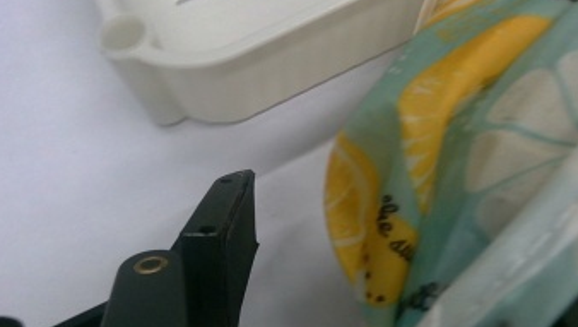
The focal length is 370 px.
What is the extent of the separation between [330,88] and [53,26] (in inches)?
4.86

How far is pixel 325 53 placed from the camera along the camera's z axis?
0.410ft

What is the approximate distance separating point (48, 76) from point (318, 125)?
0.363ft

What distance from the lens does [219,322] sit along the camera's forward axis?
0.233 feet

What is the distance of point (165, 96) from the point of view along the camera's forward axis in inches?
4.78

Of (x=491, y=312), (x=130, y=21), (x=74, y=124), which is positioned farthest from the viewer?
(x=74, y=124)

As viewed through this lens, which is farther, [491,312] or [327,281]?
[327,281]

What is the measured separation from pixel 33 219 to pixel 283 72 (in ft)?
0.317

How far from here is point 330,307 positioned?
10.7cm

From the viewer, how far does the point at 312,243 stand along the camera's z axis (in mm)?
116

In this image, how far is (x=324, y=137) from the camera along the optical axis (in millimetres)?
133

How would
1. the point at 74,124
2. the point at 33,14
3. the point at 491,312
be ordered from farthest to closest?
the point at 33,14 → the point at 74,124 → the point at 491,312

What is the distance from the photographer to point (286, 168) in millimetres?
128

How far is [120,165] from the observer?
5.22 inches

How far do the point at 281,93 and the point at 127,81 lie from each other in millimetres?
49

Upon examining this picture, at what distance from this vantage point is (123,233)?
12.1cm

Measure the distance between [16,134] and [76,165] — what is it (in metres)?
0.029

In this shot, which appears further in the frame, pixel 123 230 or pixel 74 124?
pixel 74 124

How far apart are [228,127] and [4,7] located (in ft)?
0.408

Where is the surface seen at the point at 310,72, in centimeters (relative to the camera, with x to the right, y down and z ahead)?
(0.8, -3.1, 13.0)

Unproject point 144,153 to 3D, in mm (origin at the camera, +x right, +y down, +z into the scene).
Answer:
(-51, -4, 134)

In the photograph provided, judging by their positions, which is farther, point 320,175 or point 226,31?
point 226,31

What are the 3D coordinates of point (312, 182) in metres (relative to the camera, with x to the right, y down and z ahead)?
(0.008, 0.006, 0.125)
